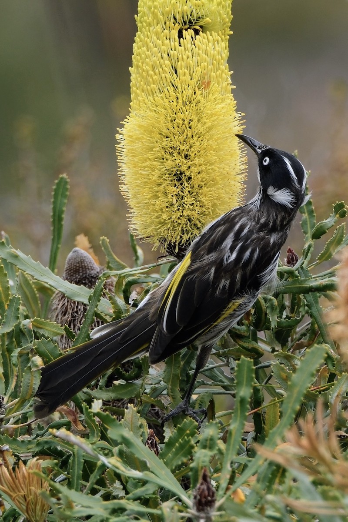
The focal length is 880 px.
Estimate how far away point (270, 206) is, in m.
0.465
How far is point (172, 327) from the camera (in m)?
0.415
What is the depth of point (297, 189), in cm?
44.3
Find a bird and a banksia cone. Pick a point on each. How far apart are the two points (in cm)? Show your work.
Bird: at (194, 289), depth ≈ 43.1 cm
Banksia cone: at (72, 307), depth ≈ 44.0 cm
Offset in the image plane ≈ 6.2 cm
Depth offset = 44.0 − 43.1 = 0.9 cm
Straight-line distance = √(offset in the image plane² + depth offset²) = √(6.2² + 0.9²) = 6.3 cm
